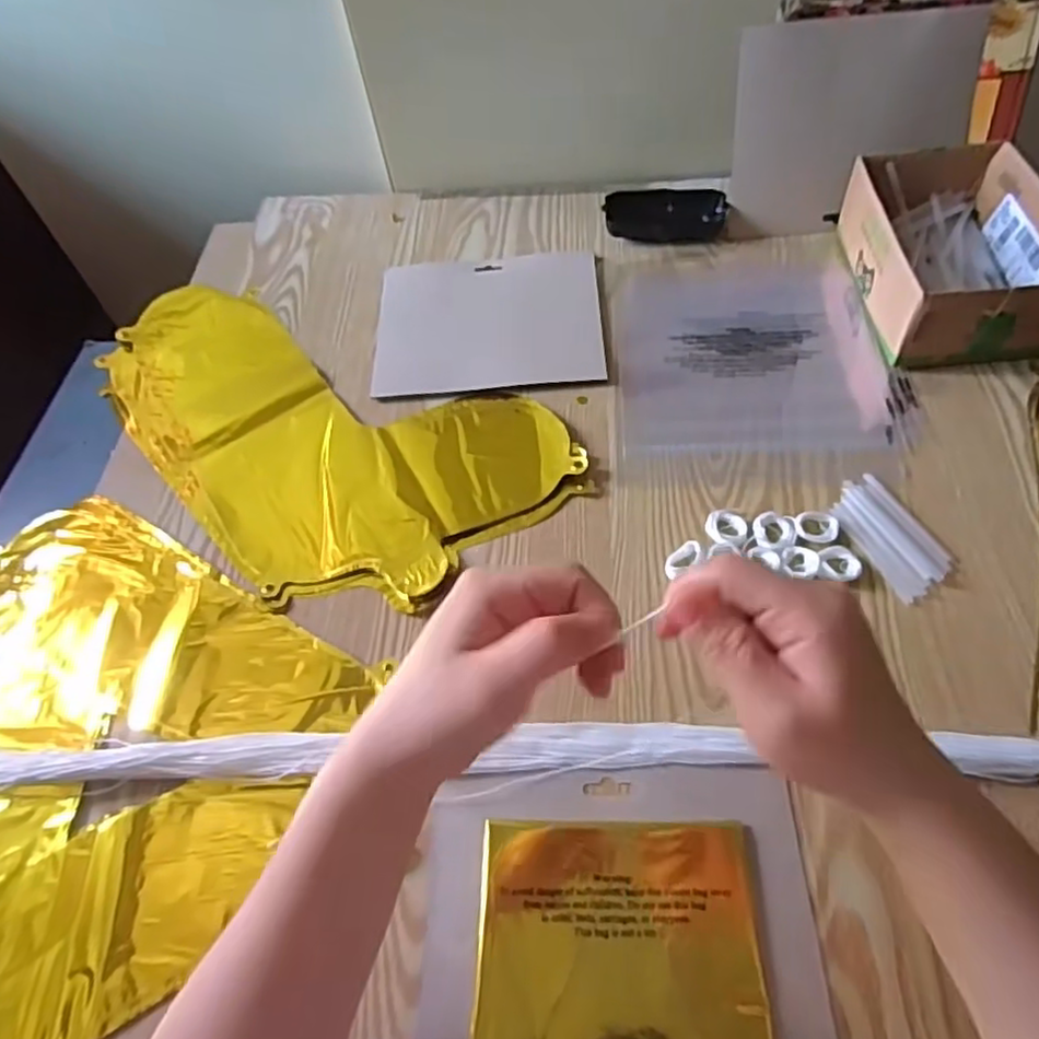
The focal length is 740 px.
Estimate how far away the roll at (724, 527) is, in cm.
49.5
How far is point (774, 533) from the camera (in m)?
0.484
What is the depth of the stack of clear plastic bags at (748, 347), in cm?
60.2
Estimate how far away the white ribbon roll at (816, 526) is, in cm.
48.6
